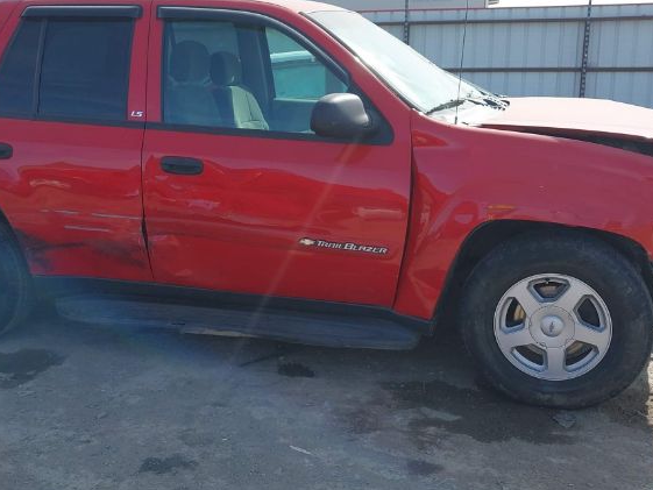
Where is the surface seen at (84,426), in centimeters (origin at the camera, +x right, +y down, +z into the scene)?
(-112, 84, 365)

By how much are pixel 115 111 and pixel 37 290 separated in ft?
4.01

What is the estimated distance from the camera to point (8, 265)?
14.6 ft

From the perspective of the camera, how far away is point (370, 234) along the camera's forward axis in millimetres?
3829

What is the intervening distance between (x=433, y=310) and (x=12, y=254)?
2.37m

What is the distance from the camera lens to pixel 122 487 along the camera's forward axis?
3.15 metres

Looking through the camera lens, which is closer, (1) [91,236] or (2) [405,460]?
(2) [405,460]

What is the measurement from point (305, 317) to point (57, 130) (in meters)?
1.66

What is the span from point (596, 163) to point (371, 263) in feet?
3.62

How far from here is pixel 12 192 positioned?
14.1ft

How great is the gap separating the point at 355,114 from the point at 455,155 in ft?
1.63

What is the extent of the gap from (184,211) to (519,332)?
1.74m

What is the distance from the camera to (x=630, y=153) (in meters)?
3.66

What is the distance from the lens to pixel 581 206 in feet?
11.9

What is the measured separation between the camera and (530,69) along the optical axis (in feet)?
54.6

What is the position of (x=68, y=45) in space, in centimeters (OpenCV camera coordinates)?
(-142, -110, 432)

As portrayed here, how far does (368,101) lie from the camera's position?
12.6 ft

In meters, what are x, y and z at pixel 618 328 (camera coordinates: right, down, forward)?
(1.33, 0.38, 3.75)

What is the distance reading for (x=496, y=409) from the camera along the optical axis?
3909 mm

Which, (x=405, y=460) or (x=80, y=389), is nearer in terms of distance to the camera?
(x=405, y=460)
